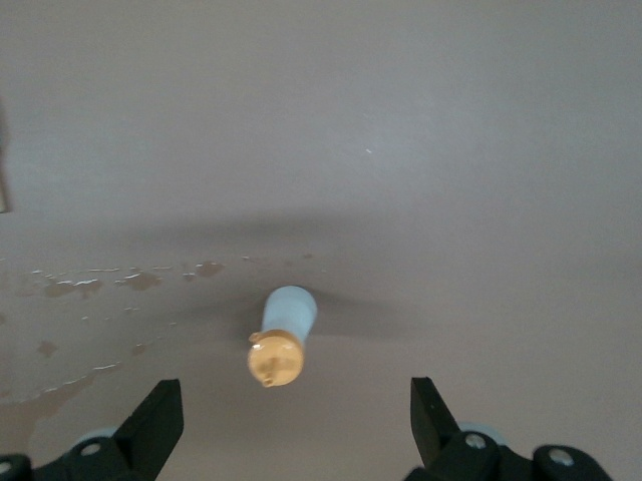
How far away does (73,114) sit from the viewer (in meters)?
0.506

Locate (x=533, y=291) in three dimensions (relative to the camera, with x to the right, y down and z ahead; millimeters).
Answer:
(288, 67, 530)

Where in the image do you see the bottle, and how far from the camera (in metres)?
(282, 336), 0.384 metres

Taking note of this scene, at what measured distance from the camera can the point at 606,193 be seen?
50.8 cm

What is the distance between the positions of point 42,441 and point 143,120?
0.503 metres

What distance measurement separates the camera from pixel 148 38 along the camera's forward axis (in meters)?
0.490

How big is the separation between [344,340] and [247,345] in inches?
5.43

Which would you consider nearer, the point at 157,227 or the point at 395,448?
the point at 157,227

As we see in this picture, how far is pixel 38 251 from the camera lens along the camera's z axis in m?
0.535

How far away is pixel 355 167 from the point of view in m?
0.510

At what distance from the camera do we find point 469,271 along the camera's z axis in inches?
20.76

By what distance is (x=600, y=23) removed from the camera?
0.477m

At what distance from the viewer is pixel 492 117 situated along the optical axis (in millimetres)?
496

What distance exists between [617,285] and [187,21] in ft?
2.192

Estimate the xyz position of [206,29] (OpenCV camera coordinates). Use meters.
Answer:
(-0.148, -0.269, 0.487)

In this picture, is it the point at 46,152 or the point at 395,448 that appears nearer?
the point at 46,152

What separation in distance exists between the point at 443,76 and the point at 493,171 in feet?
0.453

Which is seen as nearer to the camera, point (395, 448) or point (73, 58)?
point (73, 58)
